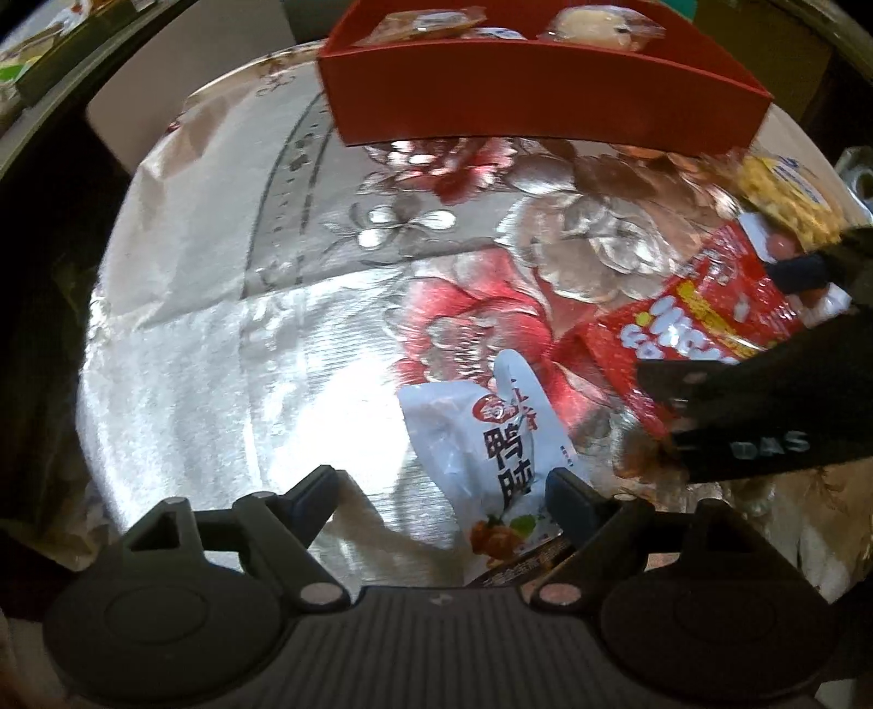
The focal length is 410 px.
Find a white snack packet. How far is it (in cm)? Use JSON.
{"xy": [489, 449], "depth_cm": 14.6}
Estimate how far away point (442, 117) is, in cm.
20.3
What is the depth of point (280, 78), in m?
0.281
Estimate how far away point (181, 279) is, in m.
0.198
